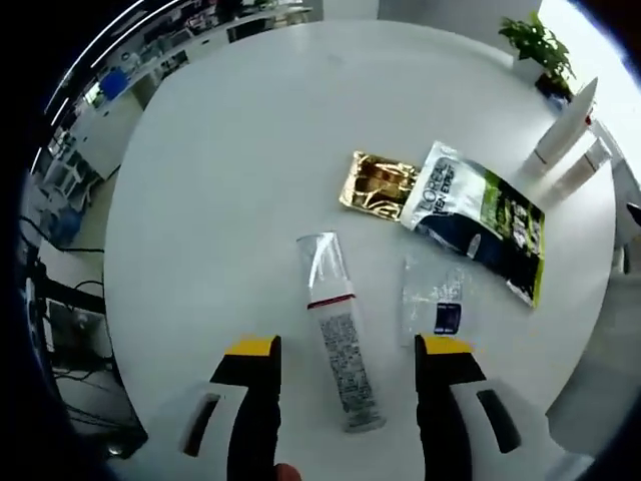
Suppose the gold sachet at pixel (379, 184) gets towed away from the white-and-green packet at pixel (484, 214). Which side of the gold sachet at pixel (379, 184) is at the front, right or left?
left
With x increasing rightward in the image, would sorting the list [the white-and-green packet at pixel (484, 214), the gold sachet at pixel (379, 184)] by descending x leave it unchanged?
yes
